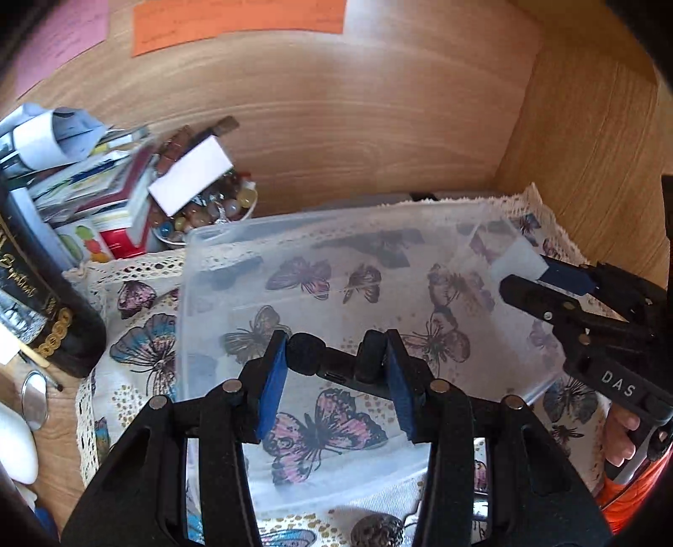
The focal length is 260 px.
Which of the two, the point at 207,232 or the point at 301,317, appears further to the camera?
the point at 301,317

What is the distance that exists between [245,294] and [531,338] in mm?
275

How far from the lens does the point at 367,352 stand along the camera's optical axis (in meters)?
0.105

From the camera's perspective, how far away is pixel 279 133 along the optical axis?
24.5 cm

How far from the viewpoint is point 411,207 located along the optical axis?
0.193 meters

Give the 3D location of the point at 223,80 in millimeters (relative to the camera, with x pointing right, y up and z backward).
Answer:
(-109, 183, -179)

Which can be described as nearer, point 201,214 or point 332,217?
point 332,217

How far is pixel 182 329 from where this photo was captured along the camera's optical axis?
10.4 centimetres

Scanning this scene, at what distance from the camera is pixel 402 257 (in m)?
0.253

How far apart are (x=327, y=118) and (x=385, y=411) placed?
0.282 m

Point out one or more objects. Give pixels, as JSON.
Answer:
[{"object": "clear plastic box", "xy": [361, 294]}]

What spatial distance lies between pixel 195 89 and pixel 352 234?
22.2 cm

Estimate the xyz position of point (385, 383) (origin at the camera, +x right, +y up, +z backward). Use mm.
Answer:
(21, -48, -101)

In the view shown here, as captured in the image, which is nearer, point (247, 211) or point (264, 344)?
point (264, 344)

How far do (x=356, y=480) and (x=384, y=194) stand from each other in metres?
0.337

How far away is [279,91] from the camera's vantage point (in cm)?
21.0

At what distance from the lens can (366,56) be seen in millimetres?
201

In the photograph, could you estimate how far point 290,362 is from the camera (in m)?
0.108
